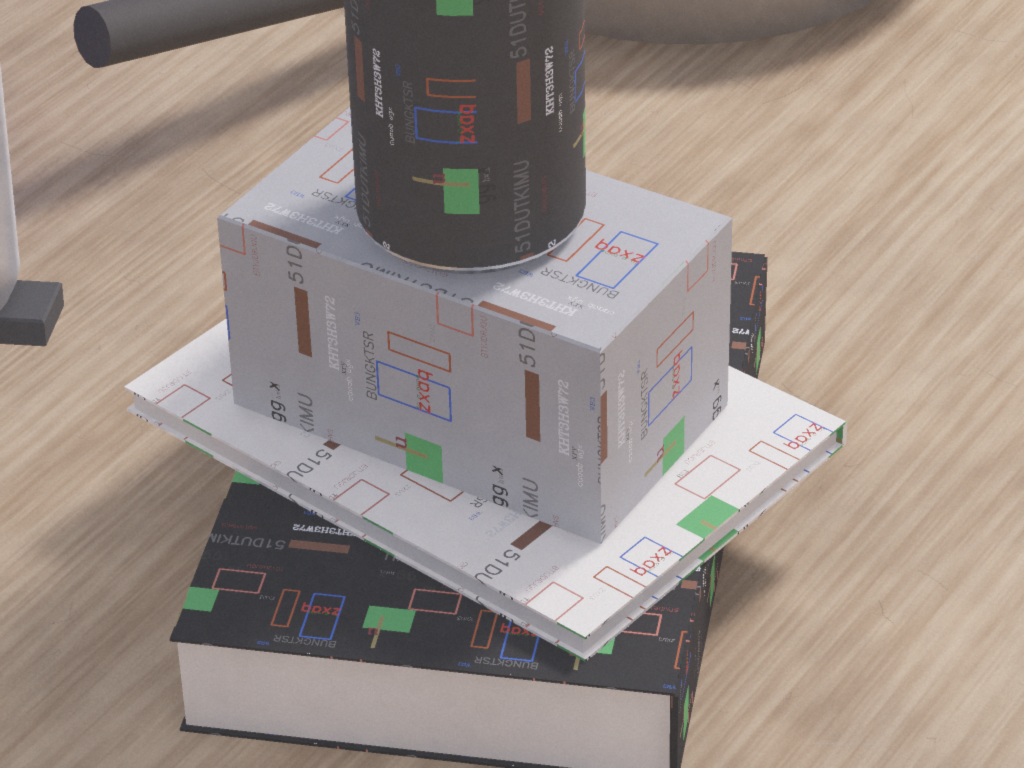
I'd like the distance from the camera to pixel 192,5. I need it in inches. Answer in JSON. -> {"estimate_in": 44.6}
Please tell me the depth of pixel 475,356 as seen from the camera. I need it in inches. Answer in JSON. -> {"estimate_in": 36.1}
What's the distance to the box at 484,356 from the camera position? I need it in inches. Answer in JSON. -> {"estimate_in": 36.0}
Could you tell me how far apart pixel 192,5 and the box at 484,356 really are? I need it in inches. Answer in JSON. -> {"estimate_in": 10.7}
What's the distance to pixel 245,64 from the camera position? I need it in inches. Answer in JSON. -> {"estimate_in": 48.2}
How far is pixel 288,134 away from pixel 245,64? I need it in inches. Answer in JSON. -> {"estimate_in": 2.0}
Is pixel 288,134 at less than 20 inches from the camera? Answer in JSON. -> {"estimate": false}
